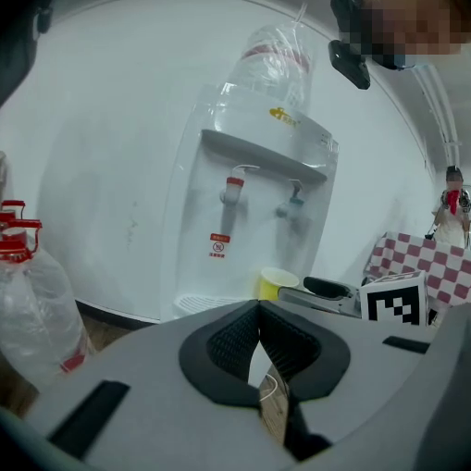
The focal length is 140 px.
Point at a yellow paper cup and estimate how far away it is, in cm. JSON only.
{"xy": [272, 278], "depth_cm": 25.0}
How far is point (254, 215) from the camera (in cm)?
24.7
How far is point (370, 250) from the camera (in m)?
0.802
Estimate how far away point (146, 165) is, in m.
0.351
